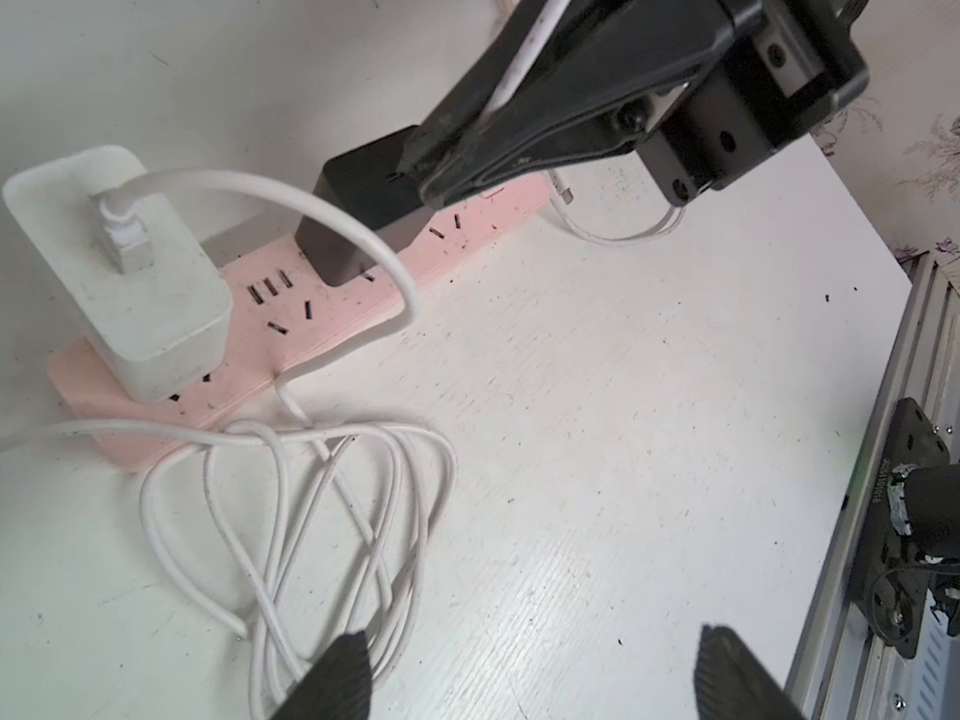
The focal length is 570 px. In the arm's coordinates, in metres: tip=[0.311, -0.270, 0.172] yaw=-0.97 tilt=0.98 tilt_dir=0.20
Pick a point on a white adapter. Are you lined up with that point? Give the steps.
White adapter: at (155, 311)
Going straight down, the gripper lands at: (331, 620)
Gap right in the image ≈ -0.073 m
Gap up in the image ≈ 0.074 m
Image right, in the arm's axes = (cos(yaw), sin(yaw)) = (cos(-0.97), sin(-0.97)) = (0.565, -0.825)
Image up, in the arm's axes = (-sin(yaw), cos(yaw)) = (0.825, 0.565)
Move = gap right · image right + gap up · image up = -0.073 · (0.565, -0.825) + 0.074 · (0.825, 0.565) = (0.020, 0.102) m
Goal = tip + move = (0.311, -0.270) + (0.020, 0.102) = (0.331, -0.168) m
Length of the move = √(0.020² + 0.102²) = 0.104 m
Lined up (within 0.02 m)? 0.104 ≥ 0.02, so no
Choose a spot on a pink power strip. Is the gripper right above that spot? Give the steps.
Pink power strip: at (297, 318)
Going straight down, the gripper lands at: (331, 620)
Gap right in the image ≈ -0.033 m
Gap up in the image ≈ 0.102 m
Image right, in the arm's axes = (cos(yaw), sin(yaw)) = (cos(-0.97), sin(-0.97)) = (0.565, -0.825)
Image up, in the arm's axes = (-sin(yaw), cos(yaw)) = (0.825, 0.565)
Move = gap right · image right + gap up · image up = -0.033 · (0.565, -0.825) + 0.102 · (0.825, 0.565) = (0.066, 0.085) m
Goal = tip + move = (0.311, -0.270) + (0.066, 0.085) = (0.377, -0.185) m
Length of the move = √(0.066² + 0.085²) = 0.108 m
Lined up (within 0.02 m)? 0.108 ≥ 0.02, so no
